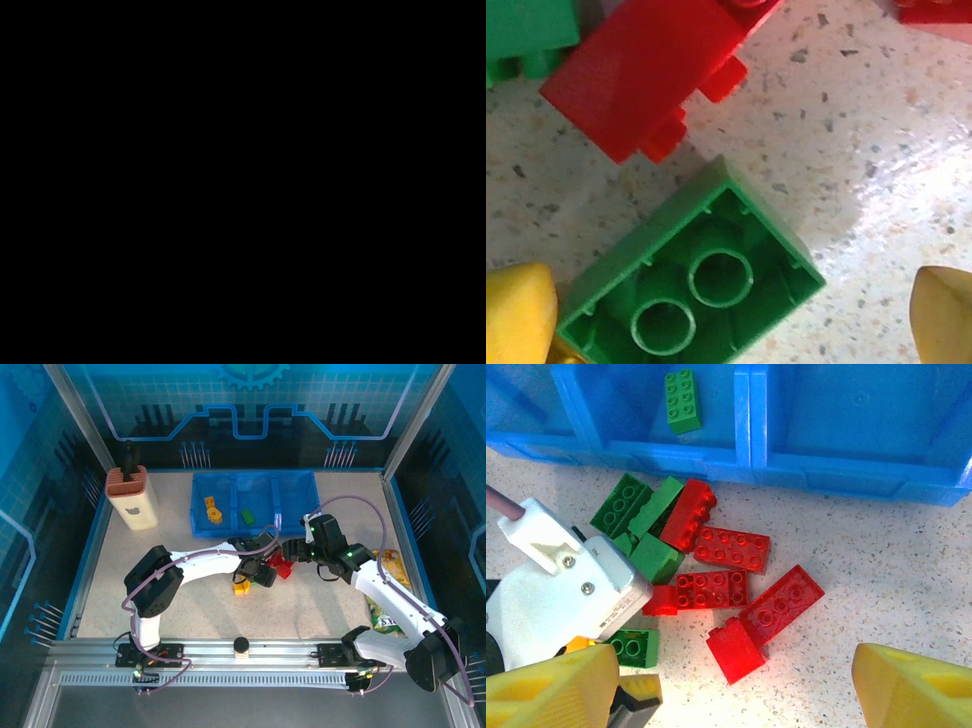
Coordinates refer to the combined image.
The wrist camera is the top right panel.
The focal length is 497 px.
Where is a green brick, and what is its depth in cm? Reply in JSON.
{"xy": [694, 307], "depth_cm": 10.7}
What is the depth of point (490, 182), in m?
0.116
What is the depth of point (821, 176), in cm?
12.3
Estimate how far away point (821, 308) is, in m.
0.129
